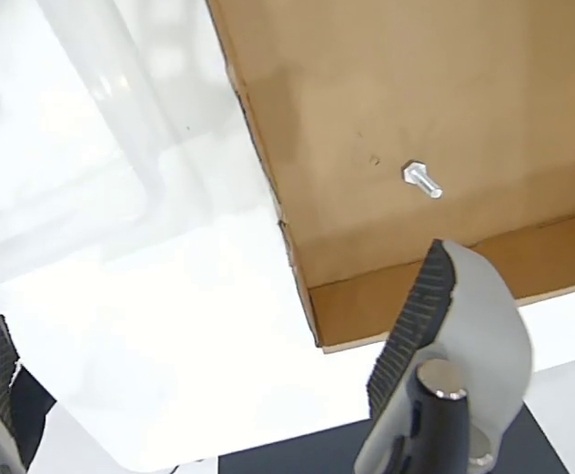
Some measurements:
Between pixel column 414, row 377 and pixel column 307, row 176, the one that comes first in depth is pixel column 414, row 377.
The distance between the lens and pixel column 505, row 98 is 11.3in.
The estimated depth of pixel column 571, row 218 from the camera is 13.0in.
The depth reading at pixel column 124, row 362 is 14.6in.
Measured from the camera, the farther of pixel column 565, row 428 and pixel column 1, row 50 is pixel column 565, row 428.
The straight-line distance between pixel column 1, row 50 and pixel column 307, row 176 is 8.0in.
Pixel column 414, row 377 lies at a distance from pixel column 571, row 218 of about 11.9in.
